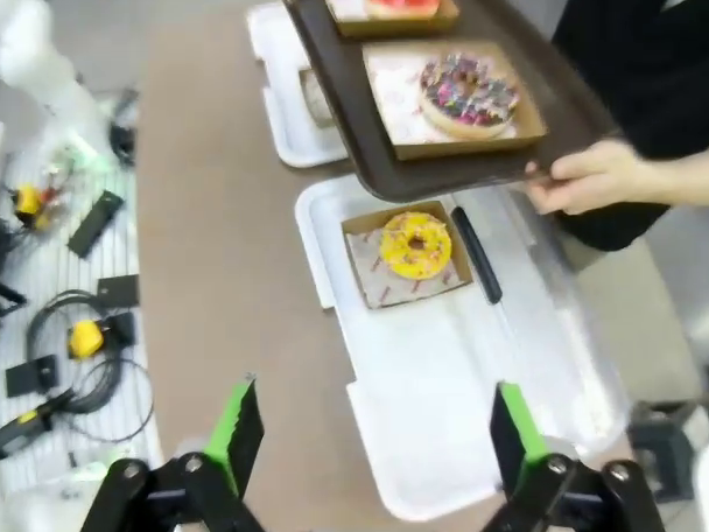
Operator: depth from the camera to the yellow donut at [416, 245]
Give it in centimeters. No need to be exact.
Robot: Approximately 55 cm.
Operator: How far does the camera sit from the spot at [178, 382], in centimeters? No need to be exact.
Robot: Approximately 51 cm.
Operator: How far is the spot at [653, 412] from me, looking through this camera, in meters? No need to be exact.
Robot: Approximately 1.26 m.
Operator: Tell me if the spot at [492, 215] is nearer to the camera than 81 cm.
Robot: Yes.
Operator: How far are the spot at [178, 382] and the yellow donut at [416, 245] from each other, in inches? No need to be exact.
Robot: Approximately 14 in.
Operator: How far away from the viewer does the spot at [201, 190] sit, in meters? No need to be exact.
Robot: Approximately 0.62 m.
